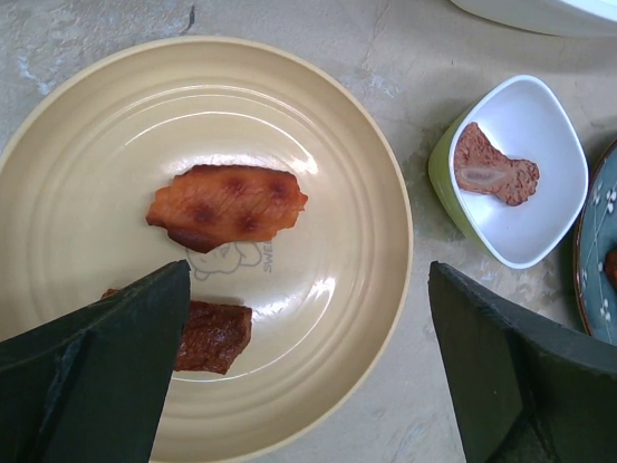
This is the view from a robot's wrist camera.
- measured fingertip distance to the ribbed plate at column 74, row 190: 0.124 meters.
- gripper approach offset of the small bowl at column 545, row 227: 0.091 meters.
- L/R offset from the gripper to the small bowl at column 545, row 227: Right: 0.147 meters.
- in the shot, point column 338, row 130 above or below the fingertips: Above.
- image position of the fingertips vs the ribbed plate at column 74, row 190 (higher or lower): Lower.
